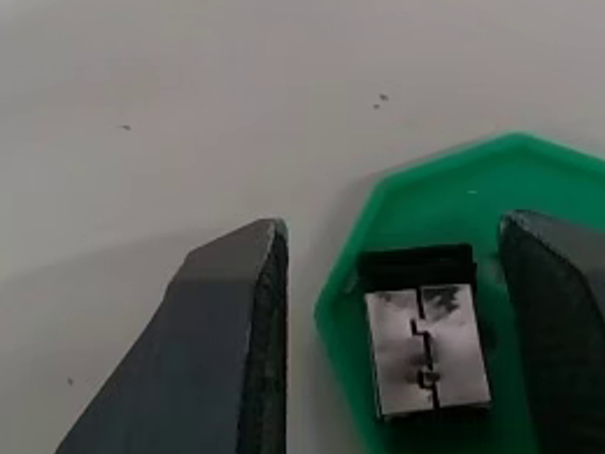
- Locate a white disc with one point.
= Not visible
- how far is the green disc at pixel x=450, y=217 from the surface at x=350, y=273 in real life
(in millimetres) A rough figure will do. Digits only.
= 15
